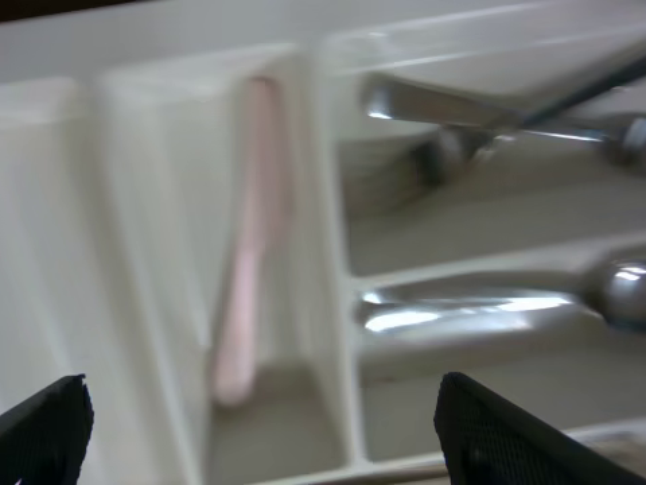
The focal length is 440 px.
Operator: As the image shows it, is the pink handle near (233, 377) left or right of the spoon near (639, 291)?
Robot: left
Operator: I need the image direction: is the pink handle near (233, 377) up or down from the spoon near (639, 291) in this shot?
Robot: down
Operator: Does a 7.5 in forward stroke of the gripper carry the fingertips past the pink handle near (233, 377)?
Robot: yes
